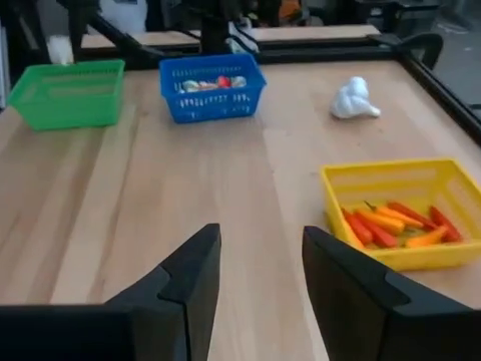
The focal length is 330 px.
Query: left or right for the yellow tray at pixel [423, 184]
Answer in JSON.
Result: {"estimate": "right"}
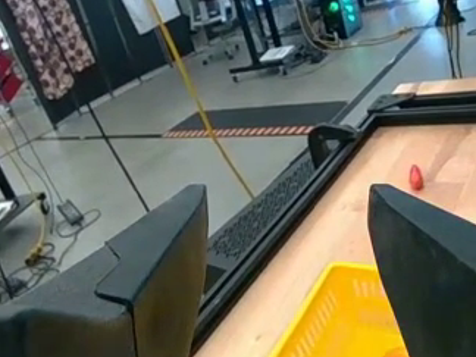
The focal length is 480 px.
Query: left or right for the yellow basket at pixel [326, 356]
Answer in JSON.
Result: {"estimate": "right"}
